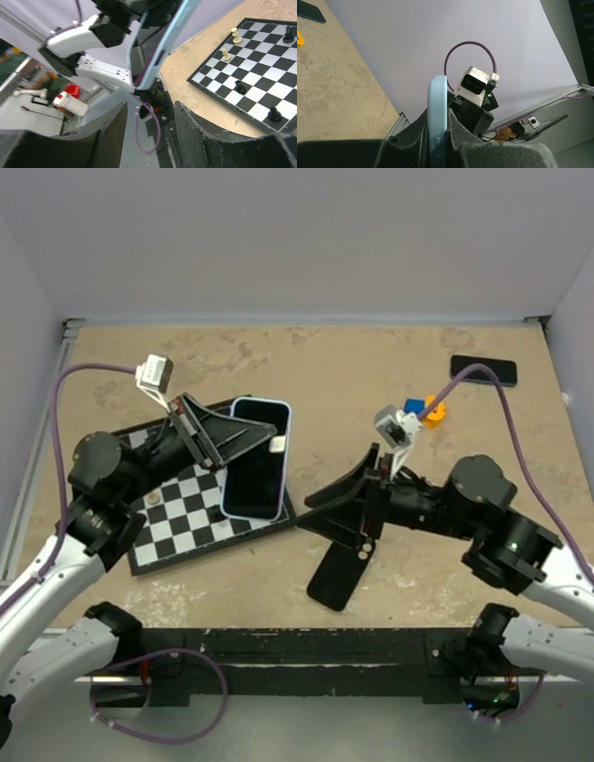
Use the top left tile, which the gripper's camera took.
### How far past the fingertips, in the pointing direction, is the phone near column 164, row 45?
Roughly 3.4cm

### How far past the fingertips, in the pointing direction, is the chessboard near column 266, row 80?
Roughly 19.4cm

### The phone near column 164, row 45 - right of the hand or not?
Yep

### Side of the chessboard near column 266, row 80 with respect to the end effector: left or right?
Right

